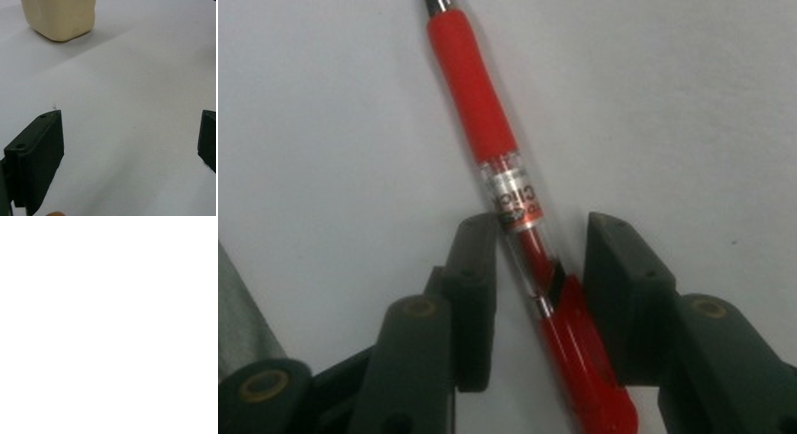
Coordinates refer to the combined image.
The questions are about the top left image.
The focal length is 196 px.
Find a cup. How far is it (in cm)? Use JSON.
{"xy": [60, 18], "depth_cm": 24.6}
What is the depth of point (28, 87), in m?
0.213
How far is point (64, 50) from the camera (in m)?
0.270
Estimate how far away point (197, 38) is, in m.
0.336
